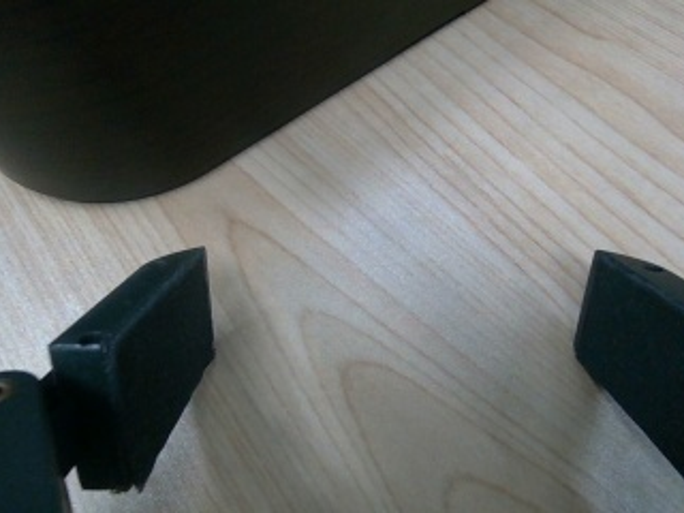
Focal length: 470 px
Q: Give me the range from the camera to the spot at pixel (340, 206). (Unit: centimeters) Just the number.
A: 11.7
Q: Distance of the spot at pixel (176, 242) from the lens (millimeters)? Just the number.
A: 113
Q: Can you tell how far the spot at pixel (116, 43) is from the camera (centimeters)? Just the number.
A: 8.3
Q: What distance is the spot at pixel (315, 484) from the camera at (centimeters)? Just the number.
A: 8.8
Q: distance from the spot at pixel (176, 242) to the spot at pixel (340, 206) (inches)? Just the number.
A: 1.6
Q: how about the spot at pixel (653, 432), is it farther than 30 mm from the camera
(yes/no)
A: yes
